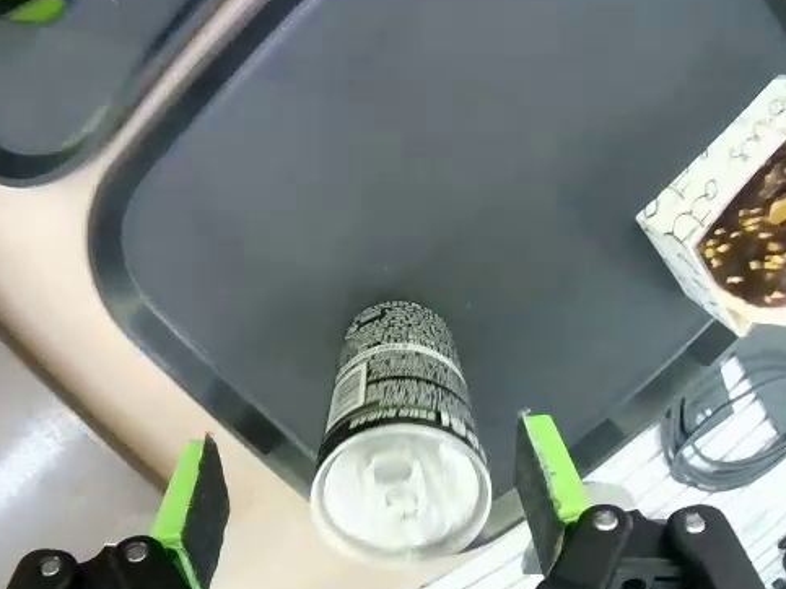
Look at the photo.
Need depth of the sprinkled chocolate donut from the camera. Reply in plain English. Close to 0.168 m.
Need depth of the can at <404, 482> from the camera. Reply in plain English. Close to 0.155 m.
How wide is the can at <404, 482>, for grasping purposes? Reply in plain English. I'd say 0.043 m.
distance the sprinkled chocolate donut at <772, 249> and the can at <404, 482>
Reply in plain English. My estimate is 0.155 m.
